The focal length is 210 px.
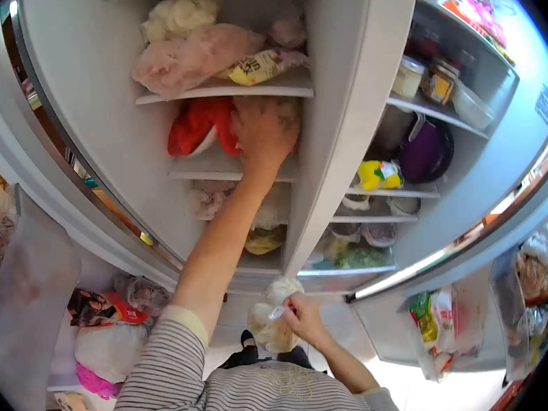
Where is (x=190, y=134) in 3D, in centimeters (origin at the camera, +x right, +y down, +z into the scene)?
(-18.0, -15.4, 41.4)

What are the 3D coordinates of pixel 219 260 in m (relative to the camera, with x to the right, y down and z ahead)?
(-0.072, 0.074, 0.268)

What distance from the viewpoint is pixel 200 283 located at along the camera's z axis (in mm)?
246

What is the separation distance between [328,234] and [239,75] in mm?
813

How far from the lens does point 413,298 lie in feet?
1.898

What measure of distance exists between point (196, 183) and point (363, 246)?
0.736 meters

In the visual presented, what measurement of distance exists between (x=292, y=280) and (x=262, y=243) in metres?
0.255

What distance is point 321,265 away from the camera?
0.966 m

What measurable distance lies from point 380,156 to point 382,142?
0.045m

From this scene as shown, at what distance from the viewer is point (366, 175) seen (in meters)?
0.493

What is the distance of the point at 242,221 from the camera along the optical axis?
298mm

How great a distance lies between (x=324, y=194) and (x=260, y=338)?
1.116 feet

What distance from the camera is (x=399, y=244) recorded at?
2.463 ft

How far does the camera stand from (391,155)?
0.532m

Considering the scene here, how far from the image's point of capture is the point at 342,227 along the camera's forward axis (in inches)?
33.66

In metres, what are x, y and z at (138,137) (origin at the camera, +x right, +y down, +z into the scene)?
(-0.253, -0.126, 0.325)

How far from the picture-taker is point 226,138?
1.294 feet
